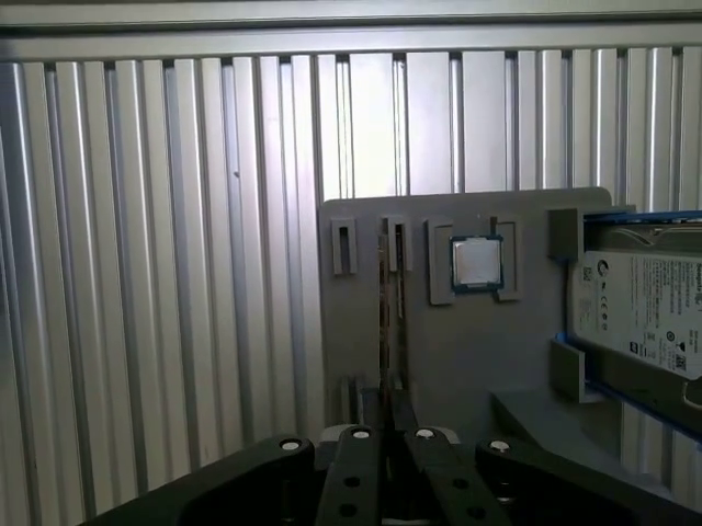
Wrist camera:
To fit around the square silver processor chip, the fingers should spread 3.3 centimeters.
